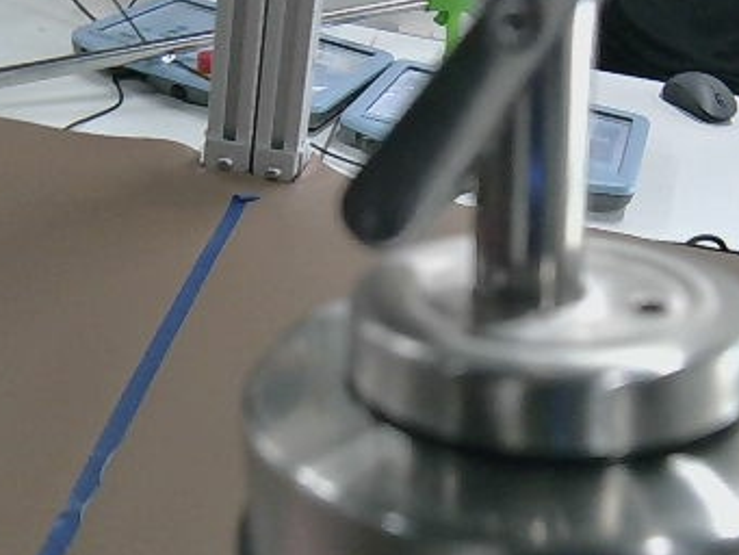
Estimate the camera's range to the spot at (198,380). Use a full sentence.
The spot at (198,380) is at a depth of 49.6 cm.
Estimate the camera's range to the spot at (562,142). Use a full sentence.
The spot at (562,142) is at a depth of 16.0 cm.
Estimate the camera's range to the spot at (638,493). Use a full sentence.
The spot at (638,493) is at a depth of 15.0 cm.
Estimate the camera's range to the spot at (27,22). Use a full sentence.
The spot at (27,22) is at a depth of 116.9 cm.
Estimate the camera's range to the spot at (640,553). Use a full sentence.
The spot at (640,553) is at a depth of 14.2 cm.
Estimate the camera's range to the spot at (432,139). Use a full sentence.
The spot at (432,139) is at a depth of 15.4 cm.
